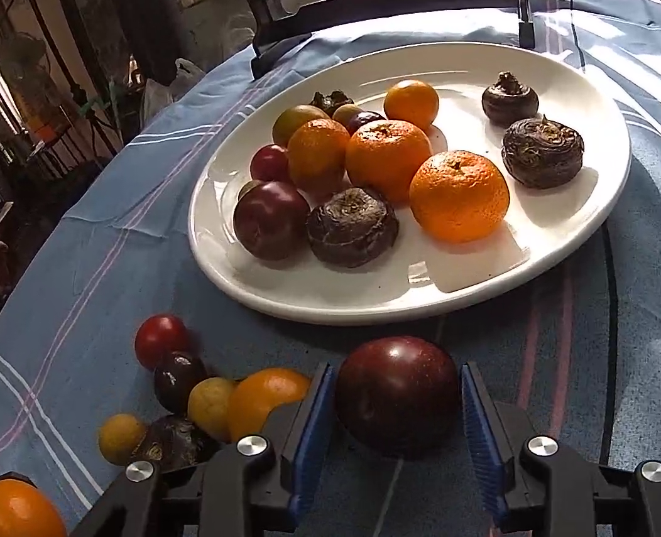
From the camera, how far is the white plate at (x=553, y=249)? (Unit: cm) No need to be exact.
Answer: 12 centimetres, roughly.
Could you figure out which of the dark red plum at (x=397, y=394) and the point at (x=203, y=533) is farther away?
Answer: The dark red plum at (x=397, y=394) is deeper.
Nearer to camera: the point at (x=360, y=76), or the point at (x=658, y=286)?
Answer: That would be the point at (x=658, y=286).
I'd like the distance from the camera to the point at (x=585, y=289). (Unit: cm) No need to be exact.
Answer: 13 centimetres, roughly.
